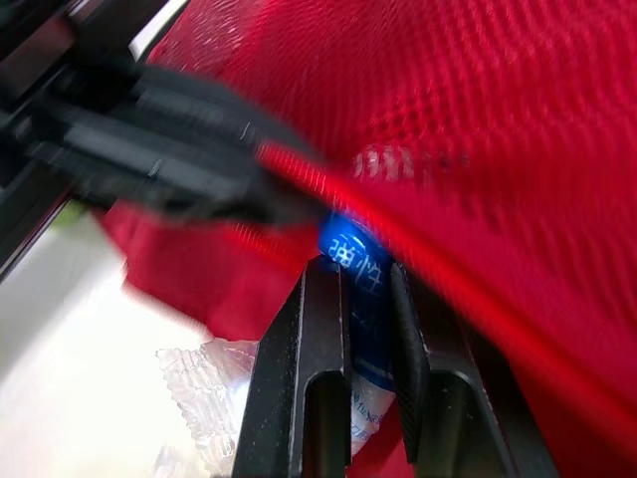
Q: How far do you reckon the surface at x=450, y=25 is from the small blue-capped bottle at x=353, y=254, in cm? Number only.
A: 7.4
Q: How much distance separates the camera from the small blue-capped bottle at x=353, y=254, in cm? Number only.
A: 7.7
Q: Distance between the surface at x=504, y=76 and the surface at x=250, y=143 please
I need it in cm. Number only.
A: 6.6
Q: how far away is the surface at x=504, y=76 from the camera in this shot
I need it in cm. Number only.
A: 9.5
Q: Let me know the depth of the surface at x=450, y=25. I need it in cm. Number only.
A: 10.6
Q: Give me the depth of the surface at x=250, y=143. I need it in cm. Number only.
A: 7.9
